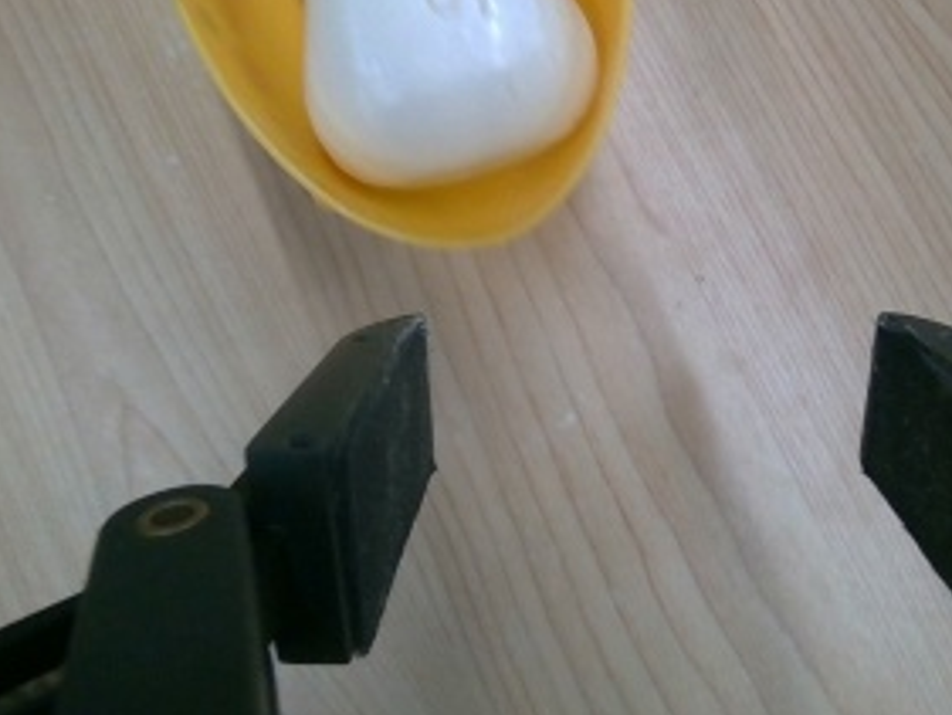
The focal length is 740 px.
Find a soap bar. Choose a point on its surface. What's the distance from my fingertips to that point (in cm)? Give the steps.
Where the fingertips would meet: pixel (649, 371), depth ≈ 11.2 cm
Soap bar: pixel (452, 52), depth ≈ 11.9 cm
Ahead = object depth − fingertip depth = 11.9 − 11.2 = 0.7 cm
Right of the fingertips ≈ -3.1 cm
Down from the fingertips ≈ -5.1 cm
Distance = √(ahead² + right² + down²) = √(0.7² + (-3.1)² + (-5.1)²) = 6.0 cm
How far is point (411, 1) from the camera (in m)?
0.12
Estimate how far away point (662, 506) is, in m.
0.17
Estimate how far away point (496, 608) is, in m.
0.17
